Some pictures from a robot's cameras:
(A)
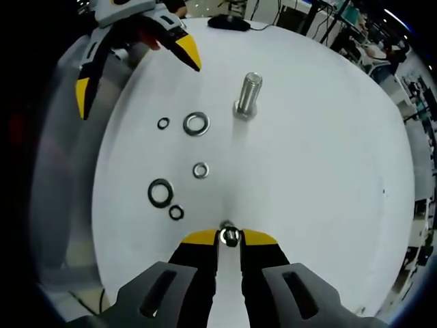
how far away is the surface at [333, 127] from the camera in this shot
193 mm
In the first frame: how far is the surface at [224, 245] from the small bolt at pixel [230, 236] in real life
46 mm
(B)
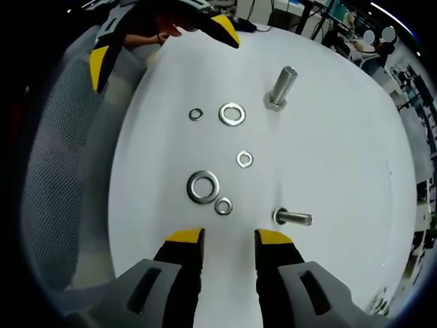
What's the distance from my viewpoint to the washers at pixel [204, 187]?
153 mm
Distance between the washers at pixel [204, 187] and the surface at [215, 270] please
96 mm
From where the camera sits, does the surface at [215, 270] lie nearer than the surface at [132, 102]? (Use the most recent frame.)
Yes
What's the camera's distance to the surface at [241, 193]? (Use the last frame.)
155 mm
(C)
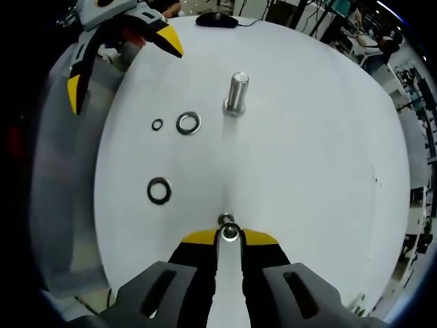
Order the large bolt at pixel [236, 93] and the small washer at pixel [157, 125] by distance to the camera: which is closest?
The large bolt
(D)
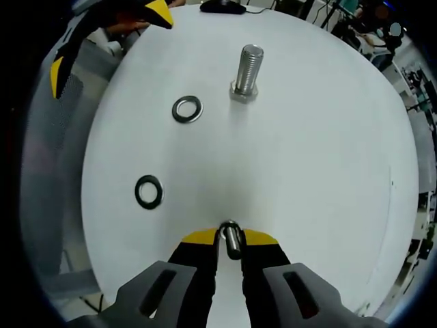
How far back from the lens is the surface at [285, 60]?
166 mm
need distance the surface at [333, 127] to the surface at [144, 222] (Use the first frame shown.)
323 mm
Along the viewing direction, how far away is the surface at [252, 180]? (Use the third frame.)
182 mm
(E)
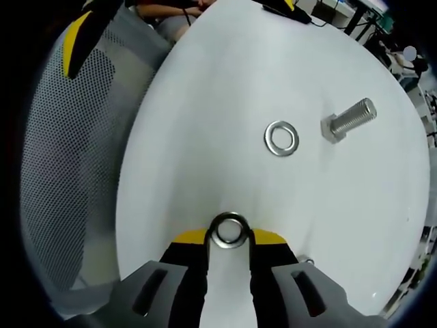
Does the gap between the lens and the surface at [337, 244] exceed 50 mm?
Yes
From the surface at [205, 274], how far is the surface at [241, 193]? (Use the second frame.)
104 mm
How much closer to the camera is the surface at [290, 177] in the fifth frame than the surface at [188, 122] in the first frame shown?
55 mm
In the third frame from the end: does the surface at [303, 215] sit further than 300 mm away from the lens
No
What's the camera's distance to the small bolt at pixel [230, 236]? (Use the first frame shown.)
118 mm
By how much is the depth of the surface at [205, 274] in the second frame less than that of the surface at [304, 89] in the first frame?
75 mm
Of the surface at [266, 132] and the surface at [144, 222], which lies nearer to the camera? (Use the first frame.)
The surface at [144, 222]
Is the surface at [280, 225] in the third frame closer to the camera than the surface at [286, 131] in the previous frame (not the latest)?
No
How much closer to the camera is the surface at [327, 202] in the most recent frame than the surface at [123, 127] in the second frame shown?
49 mm
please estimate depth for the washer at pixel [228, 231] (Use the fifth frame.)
121 mm
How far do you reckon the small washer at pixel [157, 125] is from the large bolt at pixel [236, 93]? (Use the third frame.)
117 mm
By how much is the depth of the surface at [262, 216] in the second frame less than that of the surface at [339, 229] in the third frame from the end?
29 mm
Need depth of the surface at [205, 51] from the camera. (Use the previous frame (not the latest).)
163 mm
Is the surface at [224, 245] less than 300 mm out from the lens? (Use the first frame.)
Yes
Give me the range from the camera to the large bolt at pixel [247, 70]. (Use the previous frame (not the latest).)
108 mm
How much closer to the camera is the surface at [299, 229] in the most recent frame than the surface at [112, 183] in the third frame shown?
50 mm
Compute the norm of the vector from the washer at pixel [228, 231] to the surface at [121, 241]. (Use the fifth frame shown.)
132 mm
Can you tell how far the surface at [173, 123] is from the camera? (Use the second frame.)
172 mm
